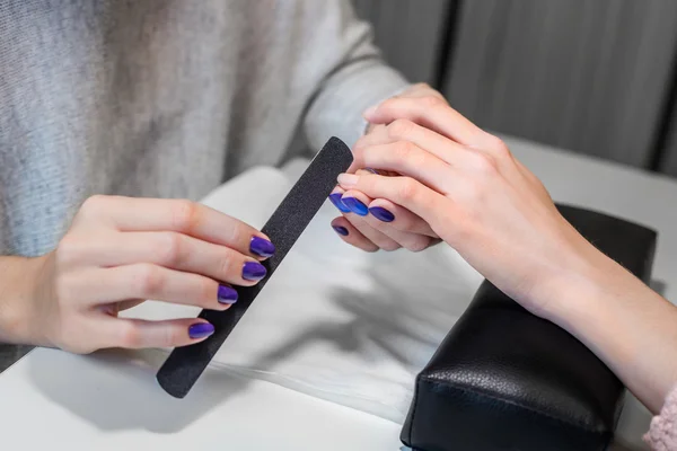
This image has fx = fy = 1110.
How far back from the lens is the black nail file at pixel (283, 241)? (Unit: cm)
59.5
From the image, estimate how long the black nail file at pixel (283, 241) really is. (Unit: cm)
16.3
